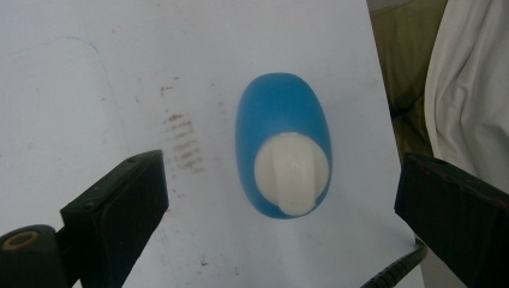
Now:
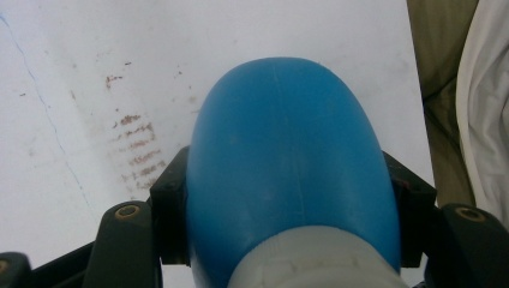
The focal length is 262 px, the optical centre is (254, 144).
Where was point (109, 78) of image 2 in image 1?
[163, 88]
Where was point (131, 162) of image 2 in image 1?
[174, 148]
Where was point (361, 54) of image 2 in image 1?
[342, 73]
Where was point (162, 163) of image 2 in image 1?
[197, 150]
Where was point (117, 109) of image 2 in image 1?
[166, 110]
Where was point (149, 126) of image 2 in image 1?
[189, 122]
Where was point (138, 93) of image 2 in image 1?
[182, 98]
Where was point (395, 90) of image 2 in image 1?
[368, 99]
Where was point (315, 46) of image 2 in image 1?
[308, 67]
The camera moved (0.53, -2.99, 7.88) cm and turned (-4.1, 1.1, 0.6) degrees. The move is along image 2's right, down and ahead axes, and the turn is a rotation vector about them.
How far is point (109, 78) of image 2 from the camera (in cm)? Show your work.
In image 1: (163, 88)
Lens distortion: small
Without the rotation = (163, 88) rotated by (4.1, -1.1, -0.6) degrees = (155, 69)
Shift in x = 155 − 109 = 46 px
Pixels from centre = 155 − 254 = -99 px
Depth = (focal length × move right − pixels from centre × move ahead) / shift = (262 × 0.53 − (-99) × 7.88) / 46 = (138.86 − (-780.12)) / 46 = 918.98 / 46 = 20.0 cm
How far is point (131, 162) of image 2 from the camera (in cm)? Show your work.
In image 1: (174, 148)
Lens distortion: small
Without the rotation = (174, 148) rotated by (4.1, -1.1, -0.6) degrees = (168, 130)
Shift in x = 168 − 131 = 37 px
Pixels from centre = 168 − 254 = -86 px
Depth = (focal length × move right − pixels from centre × move ahead) / shift = (262 × 0.53 − (-86) × 7.88) / 37 = (138.86 − (-677.68)) / 37 = 816.54 / 37 = 22.1 cm
